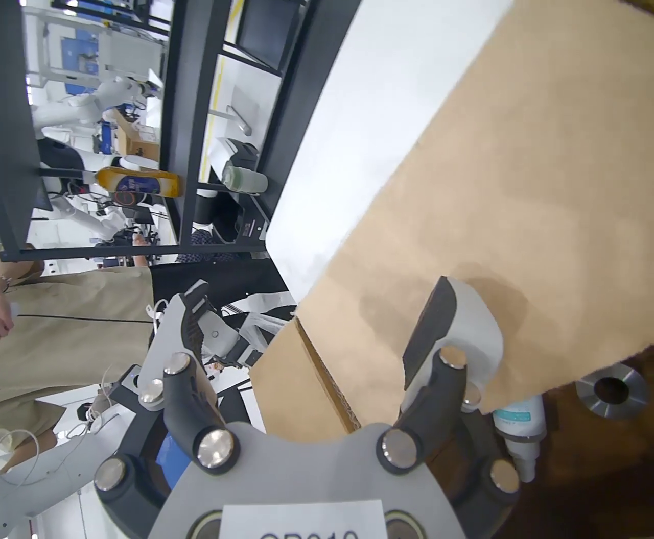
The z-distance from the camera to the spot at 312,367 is 20.8 cm.
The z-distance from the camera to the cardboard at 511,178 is 9.5 cm.
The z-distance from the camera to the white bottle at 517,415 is 19.5 cm.
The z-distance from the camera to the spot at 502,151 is 9.6 cm.
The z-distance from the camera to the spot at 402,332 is 14.4 cm.
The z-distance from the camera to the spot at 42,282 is 61.9 cm.
